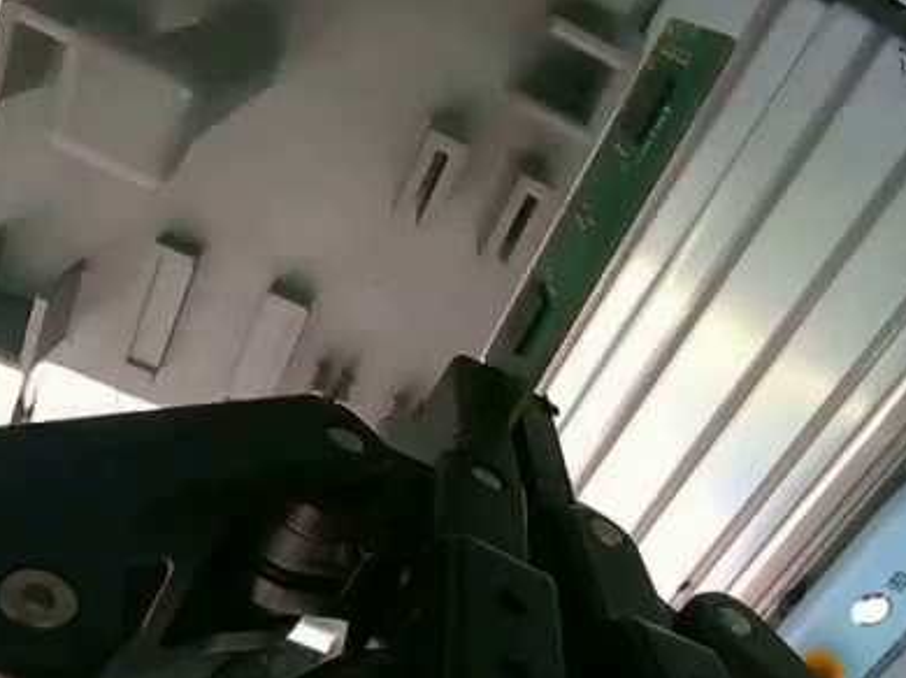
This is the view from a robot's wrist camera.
In real life, the green board is about 2.5 inches long.
The z-distance from the camera to the green board is 6.0 inches.
